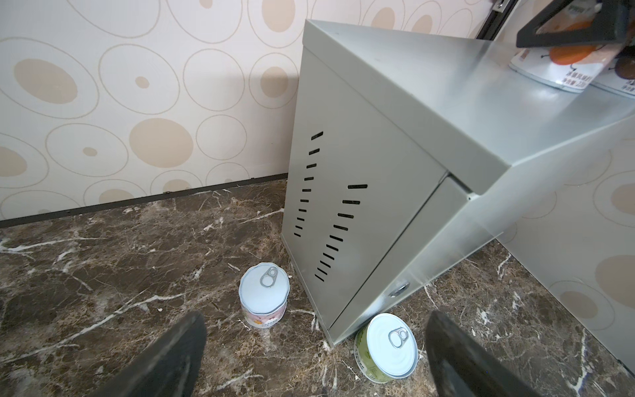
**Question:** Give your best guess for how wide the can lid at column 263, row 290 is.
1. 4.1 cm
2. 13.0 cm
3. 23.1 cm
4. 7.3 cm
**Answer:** 4

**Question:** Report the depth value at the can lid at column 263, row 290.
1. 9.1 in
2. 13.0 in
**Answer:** 2

